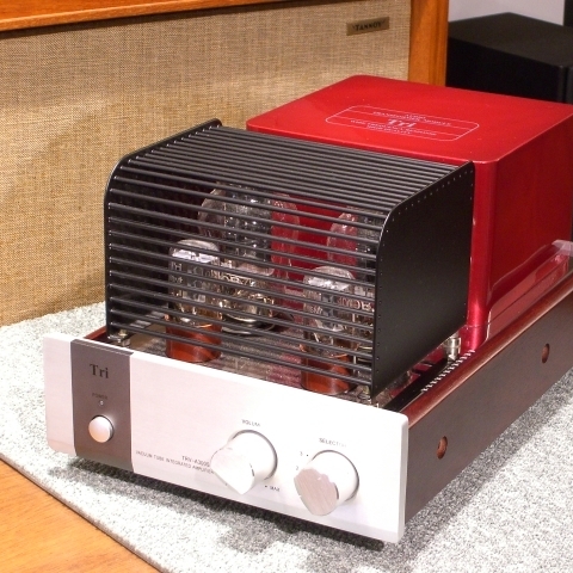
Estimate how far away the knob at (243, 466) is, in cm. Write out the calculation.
Opposite edges: (222, 482), (268, 440)
Real span ~ 3.5 cm
Span in pixels = sqrt((268 - 222)**2 + (482 - 440)**2) = 62 px
Focal length ~ 1770 px
Distance = focal length * real span / span in pixels = 1770 * 3.5 / 62 = 99.9 cm
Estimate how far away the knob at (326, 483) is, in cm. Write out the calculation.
Opposite edges: (300, 500), (351, 463)
Real span ~ 3.5 cm
Span in pixels = sqrt((351 - 300)**2 + (500 - 463)**2) = 63 px
Distance = focal length * real span / span in pixels = 1770 * 3.5 / 63 = 98.3 cm
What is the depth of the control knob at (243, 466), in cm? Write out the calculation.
Opposite edges: (222, 482), (268, 440)
Real span ~ 3.5 cm
Span in pixels = sqrt((268 - 222)**2 + (482 - 440)**2) = 62 px
Distance = focal length * real span / span in pixels = 1770 * 3.5 / 62 = 99.9 cm
